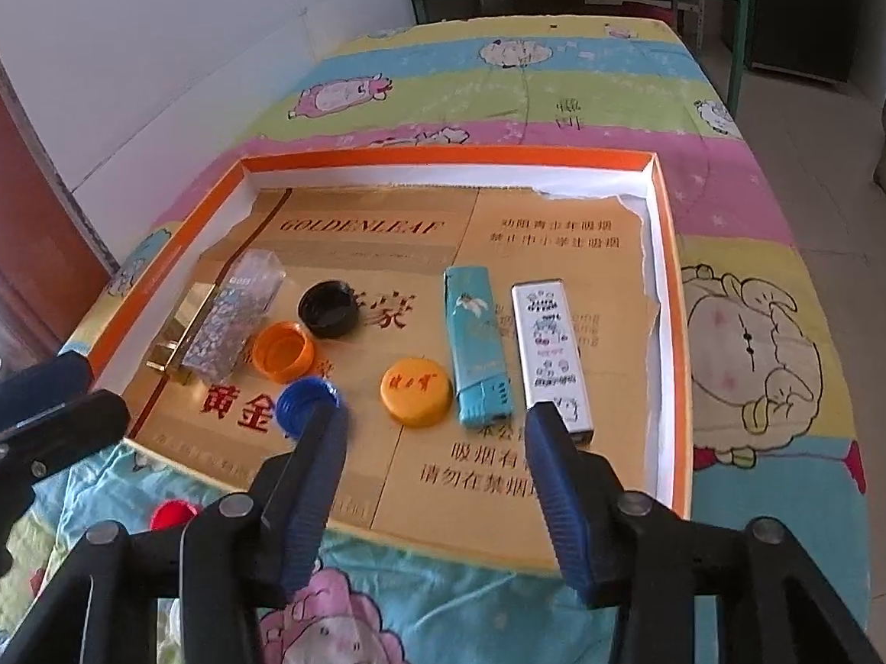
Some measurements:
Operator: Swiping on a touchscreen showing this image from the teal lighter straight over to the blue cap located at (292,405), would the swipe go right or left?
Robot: left
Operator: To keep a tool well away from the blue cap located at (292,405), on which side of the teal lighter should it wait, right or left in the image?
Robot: right
